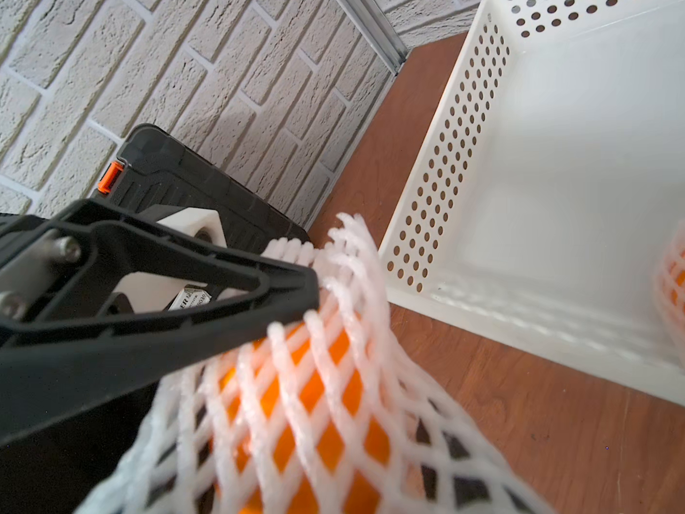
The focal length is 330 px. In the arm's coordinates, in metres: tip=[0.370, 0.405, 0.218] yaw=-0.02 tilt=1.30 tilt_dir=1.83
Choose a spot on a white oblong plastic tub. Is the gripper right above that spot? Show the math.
White oblong plastic tub: pixel (610, 124)
Where the gripper would land: (323, 421)
Gap right in the picture ≈ 0.141 m
Gap up in the picture ≈ 0.222 m
Picture right, in the arm's axes = (cos(yaw), sin(yaw)) = (cos(-0.02), sin(-0.02)) = (1.000, -0.020)
Picture up, in the arm's axes = (-sin(yaw), cos(yaw)) = (0.020, 1.000)
Move = gap right × picture right + gap up × picture up = 0.141 × (1.000, -0.020) + 0.222 × (0.020, 1.000) = (0.145, 0.219) m
New position = tip + move = (0.370, 0.405) + (0.145, 0.219) = (0.515, 0.624) m
Distance to move = √(0.145² + 0.219²) = 0.263 m
Lined up (within 0.02 m)? 0.263 ≥ 0.02, so no
